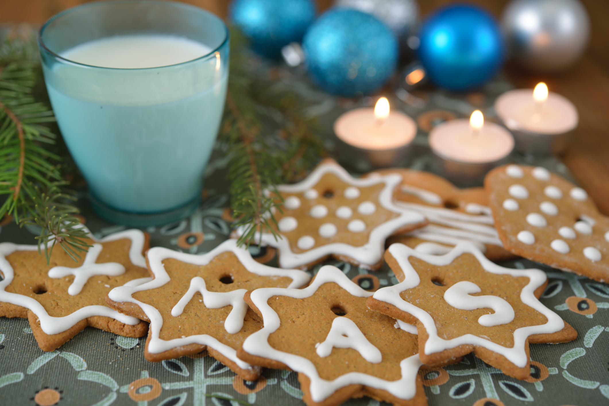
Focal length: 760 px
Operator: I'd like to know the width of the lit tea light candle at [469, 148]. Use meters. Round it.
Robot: 0.04
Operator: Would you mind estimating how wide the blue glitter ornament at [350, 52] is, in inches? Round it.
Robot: 2
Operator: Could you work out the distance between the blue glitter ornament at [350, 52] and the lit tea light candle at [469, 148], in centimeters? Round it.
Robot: 8
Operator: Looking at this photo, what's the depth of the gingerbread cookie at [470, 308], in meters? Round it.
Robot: 0.29
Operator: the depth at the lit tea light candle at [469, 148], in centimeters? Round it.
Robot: 37
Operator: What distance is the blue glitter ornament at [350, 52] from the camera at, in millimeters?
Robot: 405
